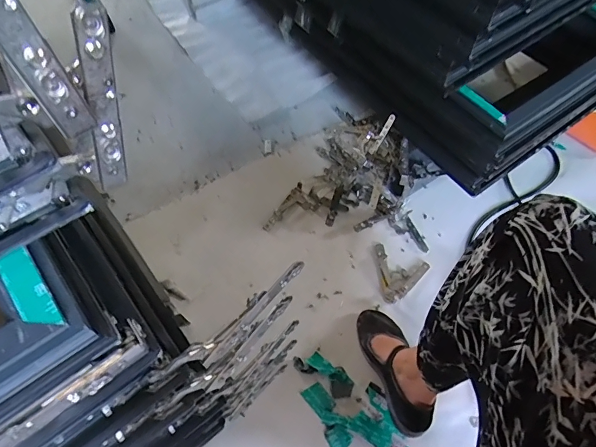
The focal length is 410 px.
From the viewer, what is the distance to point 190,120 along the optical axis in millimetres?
1232

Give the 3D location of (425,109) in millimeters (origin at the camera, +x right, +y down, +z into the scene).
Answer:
(289, -257, 909)

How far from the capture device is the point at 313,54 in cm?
121.4

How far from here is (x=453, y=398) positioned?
2.557 feet

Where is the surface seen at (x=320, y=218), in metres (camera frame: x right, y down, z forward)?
(0.058, -0.013, 1.053)

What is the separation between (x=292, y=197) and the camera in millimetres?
1068

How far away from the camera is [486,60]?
768 mm

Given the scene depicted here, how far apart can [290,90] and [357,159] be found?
0.337 m

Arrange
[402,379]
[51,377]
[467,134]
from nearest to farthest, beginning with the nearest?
[51,377] → [402,379] → [467,134]

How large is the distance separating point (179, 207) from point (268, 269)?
0.292 meters

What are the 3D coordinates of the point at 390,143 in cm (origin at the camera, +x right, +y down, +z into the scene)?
(25.9, -22.4, 113.5)

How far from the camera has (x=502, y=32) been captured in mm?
697

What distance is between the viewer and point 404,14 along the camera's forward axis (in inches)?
30.31

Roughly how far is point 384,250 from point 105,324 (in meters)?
0.740

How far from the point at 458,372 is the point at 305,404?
13.34 inches

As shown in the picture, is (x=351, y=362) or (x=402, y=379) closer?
(x=402, y=379)

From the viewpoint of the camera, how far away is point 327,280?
3.131 feet

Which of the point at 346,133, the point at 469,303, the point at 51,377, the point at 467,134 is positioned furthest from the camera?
the point at 346,133

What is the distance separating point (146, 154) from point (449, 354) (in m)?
0.954

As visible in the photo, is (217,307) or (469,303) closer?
(469,303)

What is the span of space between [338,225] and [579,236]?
26.85 inches

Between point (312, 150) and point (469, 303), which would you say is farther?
point (312, 150)

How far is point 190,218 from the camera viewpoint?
1.051 meters
